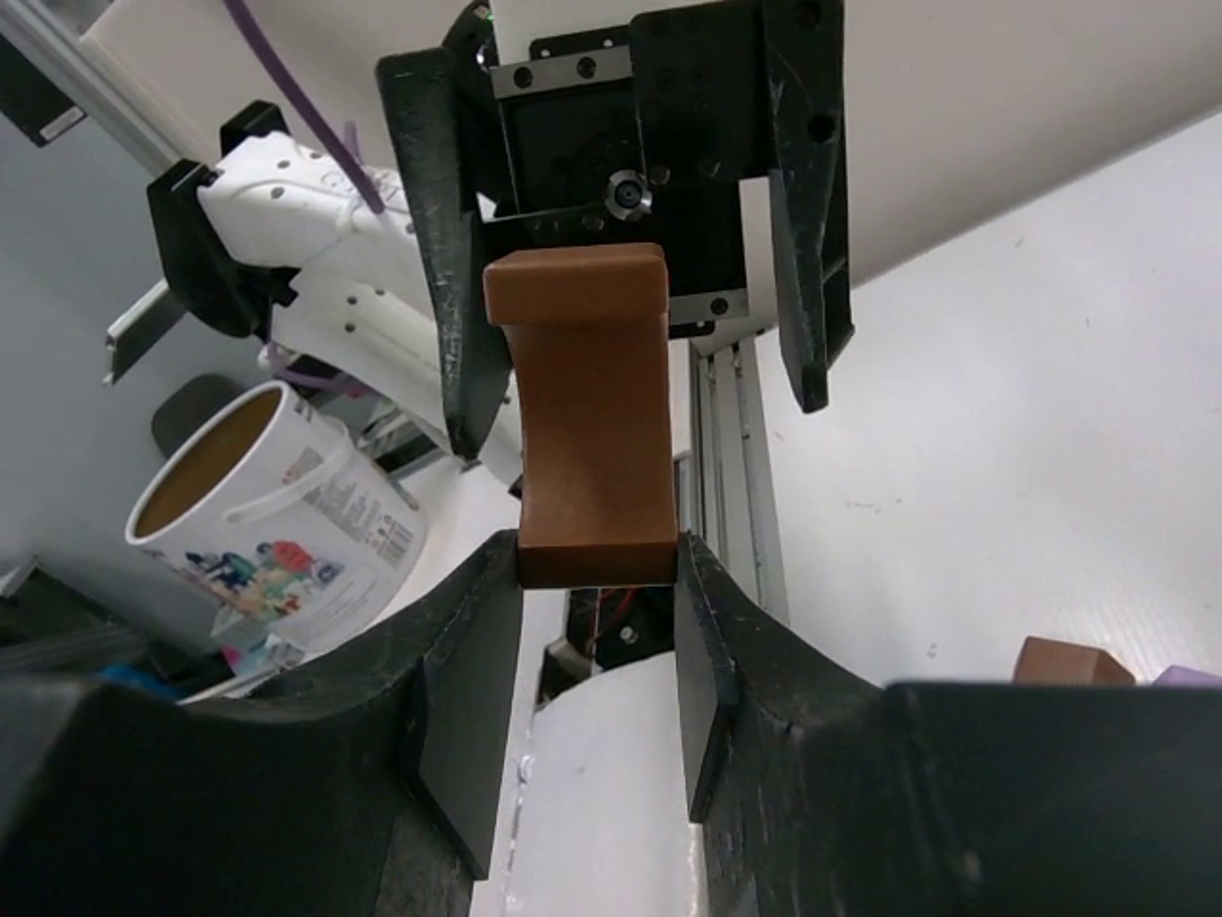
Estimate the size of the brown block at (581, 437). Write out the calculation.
Actual size ≈ 6.0 cm
Edges: (574, 248), (588, 584)
Size in the image = √((588 − 574)² + (584 − 248)²) = 336 px
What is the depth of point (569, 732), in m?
0.532
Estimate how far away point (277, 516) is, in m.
0.719
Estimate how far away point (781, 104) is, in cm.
20.5
